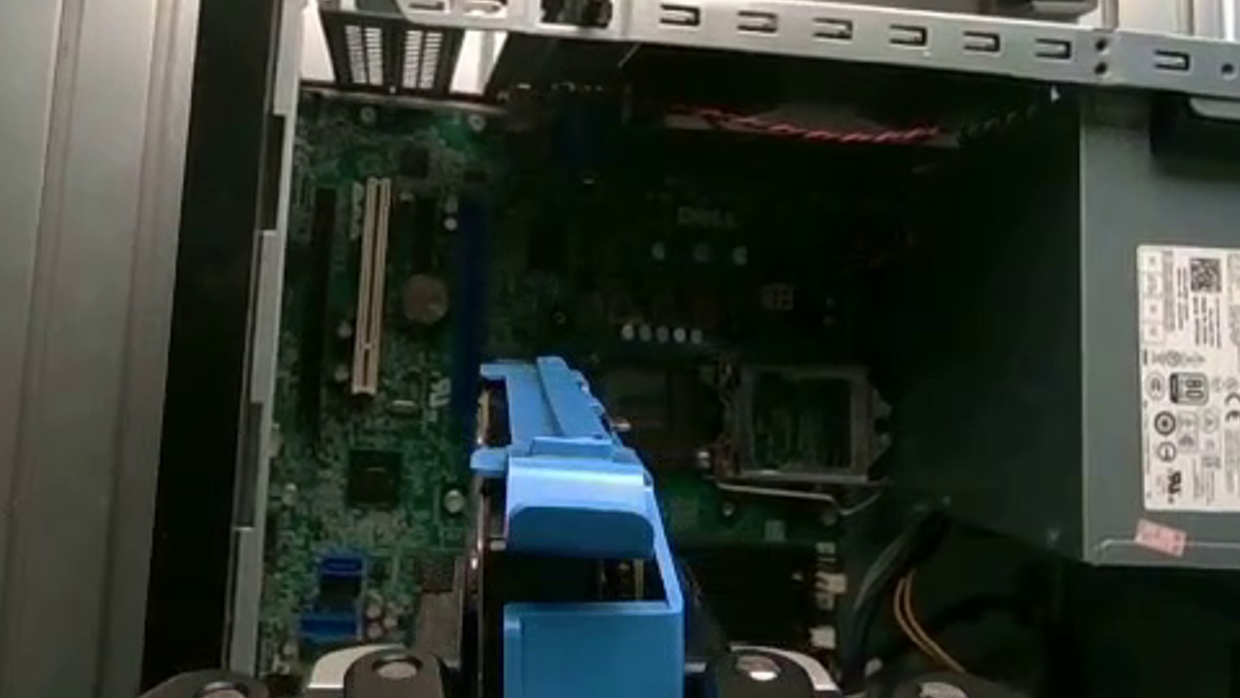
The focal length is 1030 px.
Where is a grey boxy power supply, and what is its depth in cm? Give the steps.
Position in the image: (1194, 339)
Edge pixels: (1108, 563), (1121, 100)
Apparent size = √((1121 - 1108)² + (563 - 100)²) = 463 px
Physical size ≈ 13.6 cm
Depth = focal length × physical size / apparent size = 1030 × 13.6 / 463 = 30.3 cm
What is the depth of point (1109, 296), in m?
0.300
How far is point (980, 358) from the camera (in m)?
0.348
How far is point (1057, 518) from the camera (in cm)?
30.3
